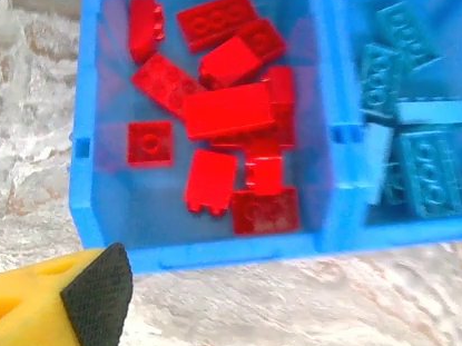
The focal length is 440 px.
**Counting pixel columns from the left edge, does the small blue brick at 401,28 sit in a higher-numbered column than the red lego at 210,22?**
Yes

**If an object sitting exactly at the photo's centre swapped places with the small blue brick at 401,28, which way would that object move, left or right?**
Right

